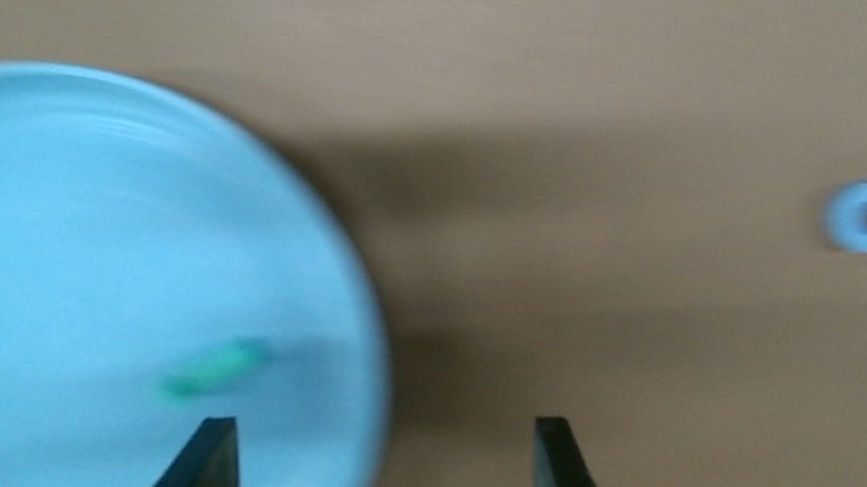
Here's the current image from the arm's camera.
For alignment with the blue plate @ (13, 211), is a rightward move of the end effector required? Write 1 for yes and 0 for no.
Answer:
0
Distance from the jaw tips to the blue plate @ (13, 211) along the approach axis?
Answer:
6.4 centimeters from the fingertips.
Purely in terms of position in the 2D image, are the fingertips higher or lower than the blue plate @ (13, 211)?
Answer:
The fingertips are lower in the 2D image.
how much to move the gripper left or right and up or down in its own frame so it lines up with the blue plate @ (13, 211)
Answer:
Go 12.5 centimeters left and 4.8 centimeters up.
